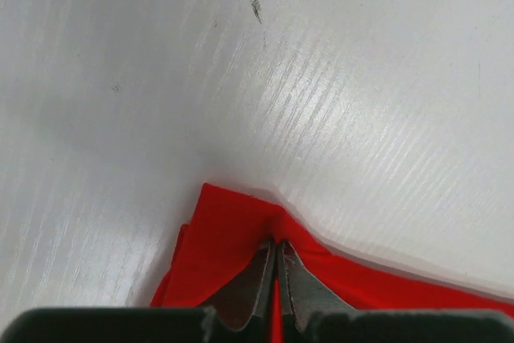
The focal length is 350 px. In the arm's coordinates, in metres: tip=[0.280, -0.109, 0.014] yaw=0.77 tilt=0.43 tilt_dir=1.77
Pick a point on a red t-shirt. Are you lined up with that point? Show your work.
Red t-shirt: at (228, 241)
Spot straight below the gripper: (272, 238)
Offset right in the image ~ -0.019 m
Offset up in the image ~ 0.005 m
Image right, in the arm's axes = (cos(yaw), sin(yaw)) = (cos(0.77), sin(0.77)) = (0.718, 0.696)
Image up, in the arm's axes = (-sin(yaw), cos(yaw)) = (-0.696, 0.718)
Move = offset right * image right + offset up * image up = -0.019 * (0.718, 0.696) + 0.005 * (-0.696, 0.718) = (-0.017, -0.010) m
New position = tip + move = (0.280, -0.109) + (-0.017, -0.010) = (0.263, -0.119) m
Distance to move = sqrt((-0.017)**2 + (-0.010)**2) = 0.01972 m
Lined up (within 0.02 m)? 0.01972 < 0.02, so yes
